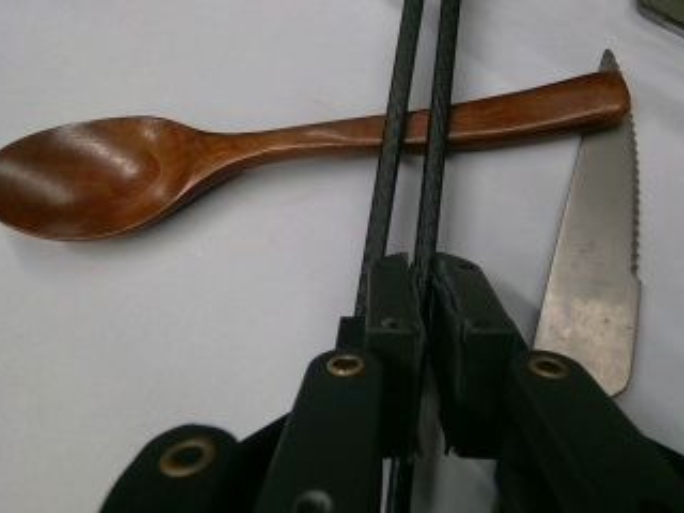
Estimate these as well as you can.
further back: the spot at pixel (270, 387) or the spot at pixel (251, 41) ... spot at pixel (251, 41)
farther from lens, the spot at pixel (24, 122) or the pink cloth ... Not found
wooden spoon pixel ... (178, 161)
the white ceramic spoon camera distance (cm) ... Can't see any white ceramic spoon
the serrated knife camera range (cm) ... 11
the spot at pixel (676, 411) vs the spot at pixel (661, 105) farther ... spot at pixel (661, 105)
